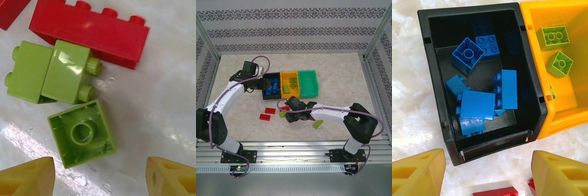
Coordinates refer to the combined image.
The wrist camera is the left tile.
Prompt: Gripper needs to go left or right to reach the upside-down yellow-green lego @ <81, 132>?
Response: Looks like left.

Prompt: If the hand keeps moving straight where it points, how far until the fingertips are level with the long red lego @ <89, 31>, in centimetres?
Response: Approximately 3.9 centimetres.

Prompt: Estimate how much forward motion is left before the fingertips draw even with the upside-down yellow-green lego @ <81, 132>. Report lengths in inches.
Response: 1.3 inches from the fingertips.

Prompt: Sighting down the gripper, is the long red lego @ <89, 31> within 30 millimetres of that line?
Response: No

